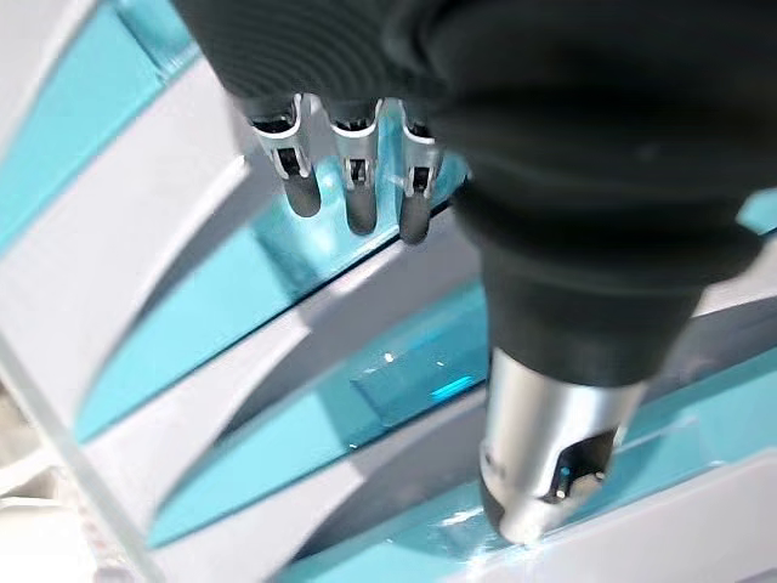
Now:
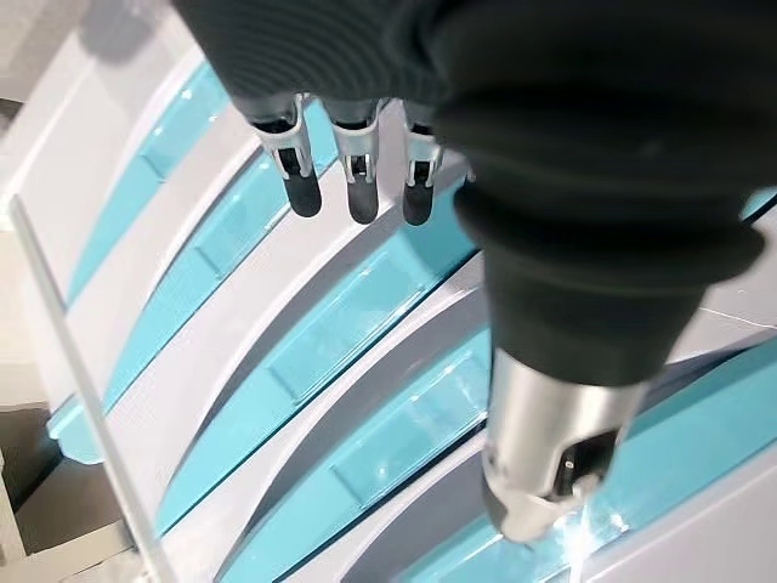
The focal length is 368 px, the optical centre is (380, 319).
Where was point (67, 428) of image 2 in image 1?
out of view
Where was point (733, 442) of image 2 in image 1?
out of view
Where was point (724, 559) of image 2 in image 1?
out of view
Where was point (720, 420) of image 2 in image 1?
out of view
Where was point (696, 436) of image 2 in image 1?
out of view
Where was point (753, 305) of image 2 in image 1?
out of view
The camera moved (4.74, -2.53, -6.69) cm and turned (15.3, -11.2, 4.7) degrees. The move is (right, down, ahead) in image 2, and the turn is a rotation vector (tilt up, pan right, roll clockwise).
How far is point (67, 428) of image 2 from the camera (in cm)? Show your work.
In image 1: out of view, so can't triangulate
Depth ≈ 43.6 cm
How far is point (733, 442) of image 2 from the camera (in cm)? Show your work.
In image 1: out of view, so can't triangulate
Depth ≈ 14.4 cm
